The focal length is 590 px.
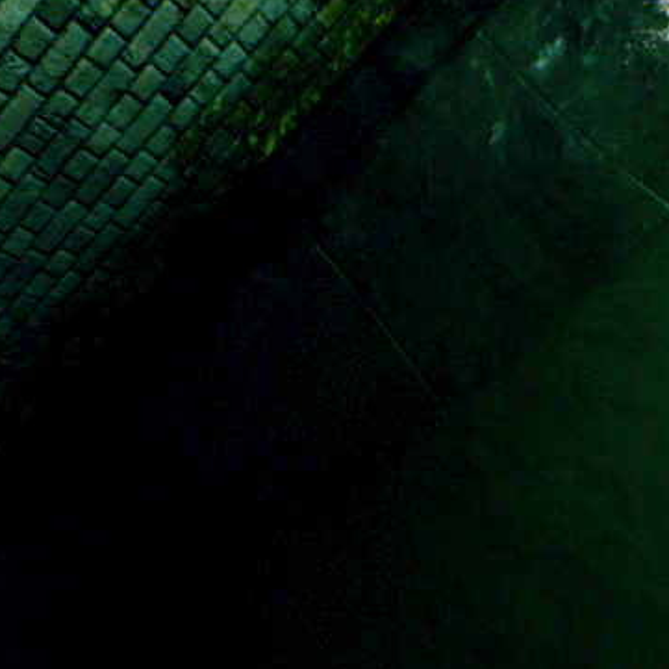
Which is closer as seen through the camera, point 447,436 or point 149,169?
point 447,436

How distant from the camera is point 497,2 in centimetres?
299

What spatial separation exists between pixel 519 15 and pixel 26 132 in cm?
221

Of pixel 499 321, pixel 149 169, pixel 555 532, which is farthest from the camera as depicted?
pixel 149 169

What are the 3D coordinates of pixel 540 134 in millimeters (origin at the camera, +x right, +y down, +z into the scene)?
(982, -909, 2812)

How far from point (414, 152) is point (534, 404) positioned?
1405 mm

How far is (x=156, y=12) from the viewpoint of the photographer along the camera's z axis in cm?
275

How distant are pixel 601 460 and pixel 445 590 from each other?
2.80 feet

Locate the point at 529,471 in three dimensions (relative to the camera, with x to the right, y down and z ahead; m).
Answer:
(0.82, 0.58, 2.33)

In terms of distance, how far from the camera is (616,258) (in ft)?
7.79

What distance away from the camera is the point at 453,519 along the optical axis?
247 cm

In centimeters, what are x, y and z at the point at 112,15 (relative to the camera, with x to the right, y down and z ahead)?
(-81, -119, 271)

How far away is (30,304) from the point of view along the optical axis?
10.8ft

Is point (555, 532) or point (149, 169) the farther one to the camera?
point (149, 169)

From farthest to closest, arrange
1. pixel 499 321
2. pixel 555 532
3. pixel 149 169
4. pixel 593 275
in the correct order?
pixel 149 169
pixel 499 321
pixel 593 275
pixel 555 532

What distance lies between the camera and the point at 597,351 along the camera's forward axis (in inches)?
93.4

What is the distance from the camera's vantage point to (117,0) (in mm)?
2688

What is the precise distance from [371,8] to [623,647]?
293cm

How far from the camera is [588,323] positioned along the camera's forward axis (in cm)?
246

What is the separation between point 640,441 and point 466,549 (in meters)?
0.85

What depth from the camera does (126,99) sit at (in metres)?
2.90

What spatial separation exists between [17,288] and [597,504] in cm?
287
